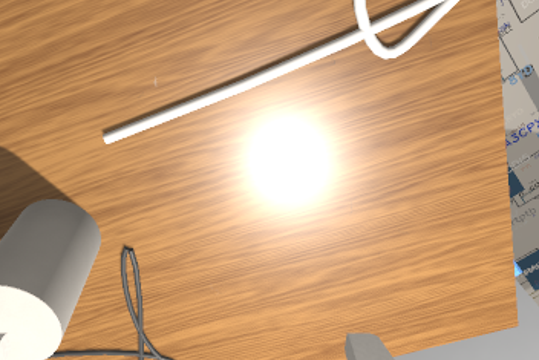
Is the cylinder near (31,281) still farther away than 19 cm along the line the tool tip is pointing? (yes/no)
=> No.
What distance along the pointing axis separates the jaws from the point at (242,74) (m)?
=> Around 0.190 m.
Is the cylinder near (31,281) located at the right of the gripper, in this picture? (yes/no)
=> No.
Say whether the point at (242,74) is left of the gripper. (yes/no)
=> No.
